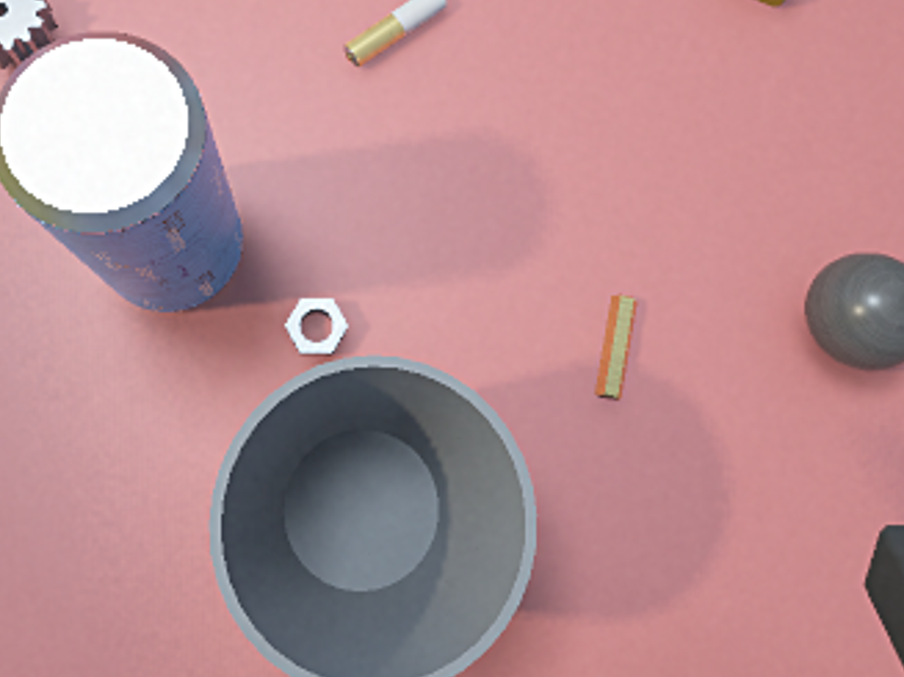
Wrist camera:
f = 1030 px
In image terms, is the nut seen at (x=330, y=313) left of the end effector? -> Yep
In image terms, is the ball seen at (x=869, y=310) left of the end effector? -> Nope
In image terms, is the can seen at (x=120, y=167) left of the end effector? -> Yep
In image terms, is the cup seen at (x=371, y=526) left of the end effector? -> Yep
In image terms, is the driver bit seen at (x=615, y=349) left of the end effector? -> Nope
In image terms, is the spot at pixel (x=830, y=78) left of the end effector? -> Nope
